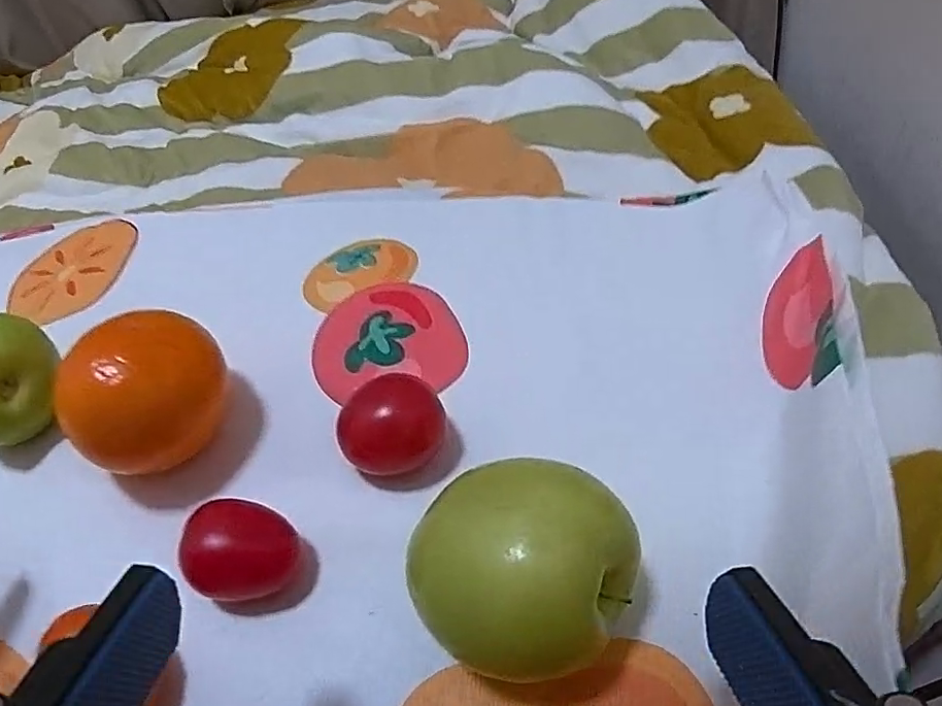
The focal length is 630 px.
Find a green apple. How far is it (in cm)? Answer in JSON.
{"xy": [524, 557], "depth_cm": 12.8}
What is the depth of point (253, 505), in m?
0.174
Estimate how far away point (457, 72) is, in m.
0.683
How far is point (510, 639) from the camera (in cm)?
12.9
